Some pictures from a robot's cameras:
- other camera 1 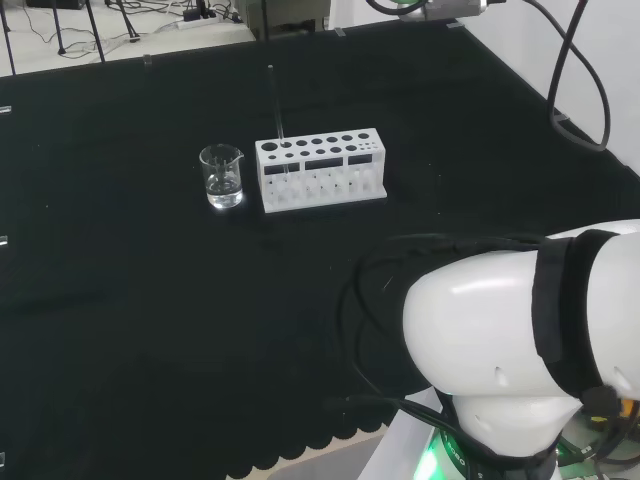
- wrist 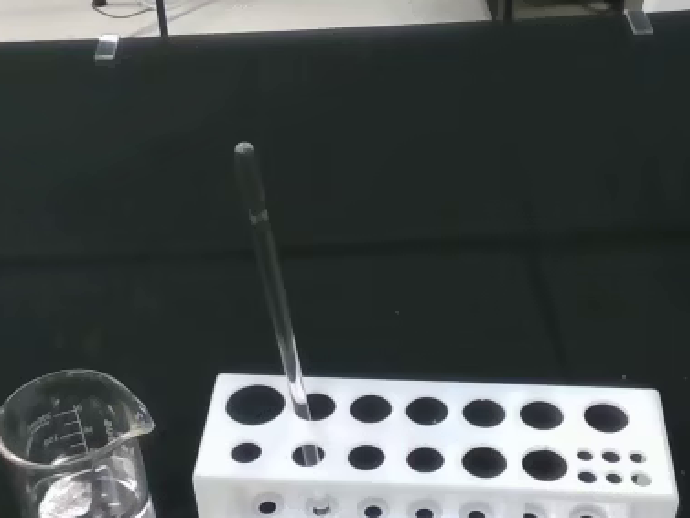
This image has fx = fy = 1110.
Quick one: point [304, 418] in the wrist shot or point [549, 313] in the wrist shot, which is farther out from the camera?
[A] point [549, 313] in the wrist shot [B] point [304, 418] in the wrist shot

[A]

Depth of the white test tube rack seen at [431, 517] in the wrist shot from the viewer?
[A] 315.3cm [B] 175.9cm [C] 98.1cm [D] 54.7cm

[D]

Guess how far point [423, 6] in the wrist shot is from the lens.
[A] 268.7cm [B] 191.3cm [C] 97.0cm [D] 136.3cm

[A]

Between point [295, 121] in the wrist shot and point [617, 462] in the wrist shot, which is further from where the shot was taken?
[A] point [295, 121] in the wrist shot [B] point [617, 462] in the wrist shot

[A]

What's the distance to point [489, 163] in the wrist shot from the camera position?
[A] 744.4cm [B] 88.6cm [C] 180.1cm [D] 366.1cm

[B]

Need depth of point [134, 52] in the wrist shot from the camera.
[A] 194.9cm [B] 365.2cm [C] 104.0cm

[C]

